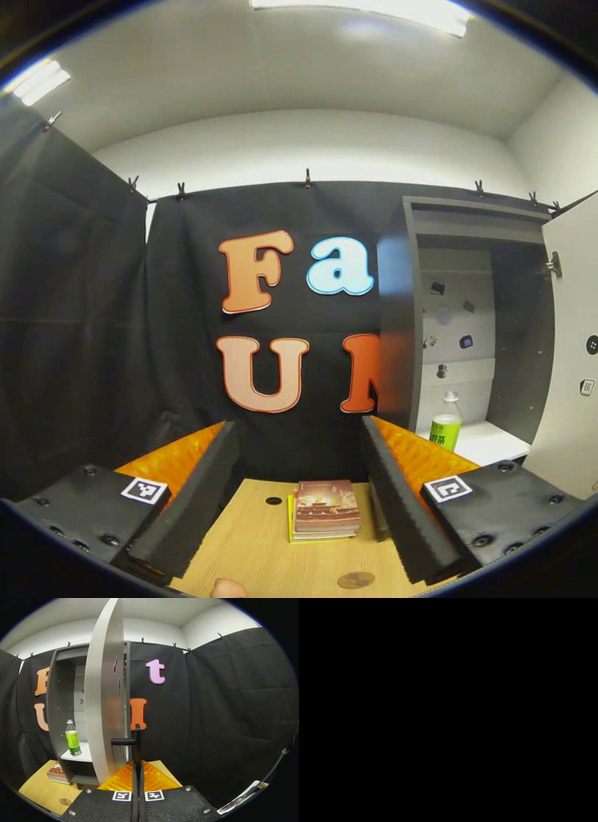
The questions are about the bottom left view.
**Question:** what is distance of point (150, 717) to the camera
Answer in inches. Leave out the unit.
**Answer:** 15

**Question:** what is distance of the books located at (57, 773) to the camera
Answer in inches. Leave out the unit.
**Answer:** 6

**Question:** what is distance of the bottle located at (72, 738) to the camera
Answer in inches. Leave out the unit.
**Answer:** 6

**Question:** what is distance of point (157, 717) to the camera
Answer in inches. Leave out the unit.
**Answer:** 15

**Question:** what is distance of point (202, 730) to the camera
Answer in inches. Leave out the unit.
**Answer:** 15

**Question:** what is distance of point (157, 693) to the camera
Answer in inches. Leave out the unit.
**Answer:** 15

